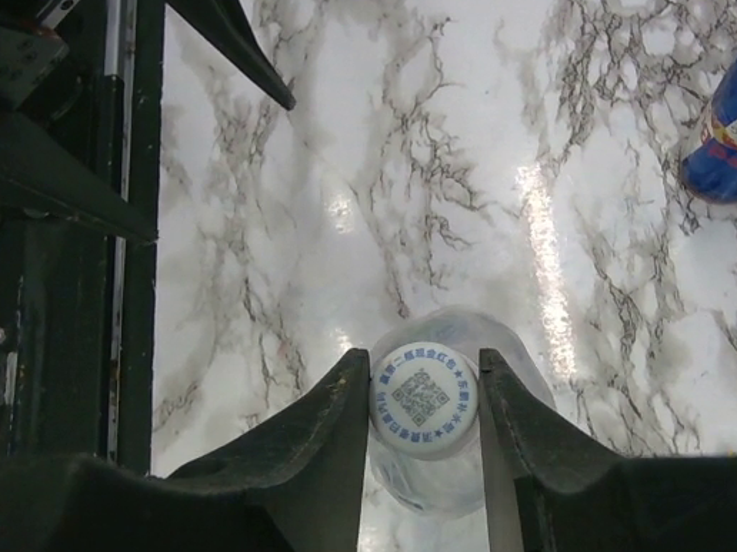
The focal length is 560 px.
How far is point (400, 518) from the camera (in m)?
0.326
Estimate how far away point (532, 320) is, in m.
0.342
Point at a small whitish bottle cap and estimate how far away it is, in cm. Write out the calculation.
Location: (423, 385)
Opposite edges: (424, 343), (424, 458)
Size in the image = 458 − 343 = 115 px
Real size ≈ 2.9 cm
Depth = focal length × real size / size in the image = 560 × 2.9 / 115 = 14.1 cm
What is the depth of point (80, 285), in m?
0.391
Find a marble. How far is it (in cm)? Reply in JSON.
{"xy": [499, 97], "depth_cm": 37.9}
